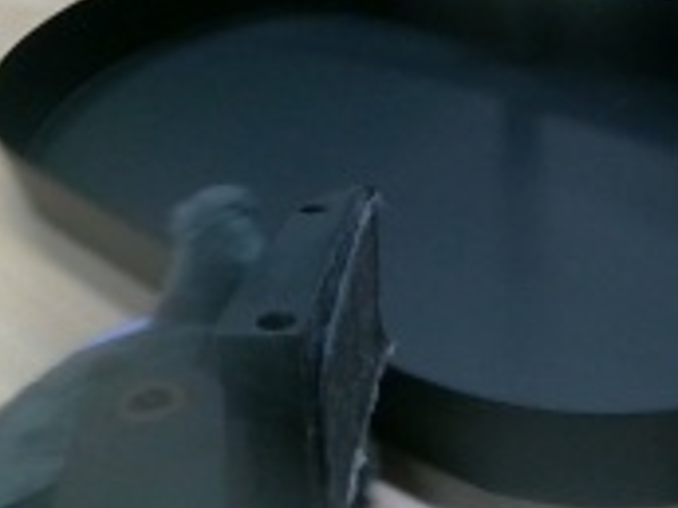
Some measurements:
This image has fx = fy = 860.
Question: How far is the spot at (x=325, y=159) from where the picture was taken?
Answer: Roughly 26.7 centimeters.

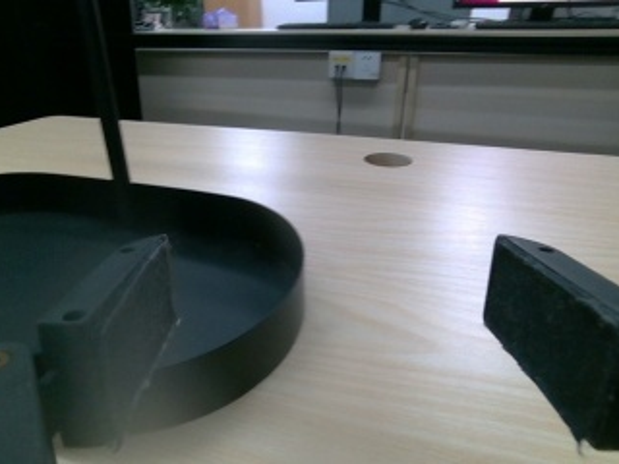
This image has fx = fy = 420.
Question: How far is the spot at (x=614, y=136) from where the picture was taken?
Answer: Roughly 117.0 centimeters.

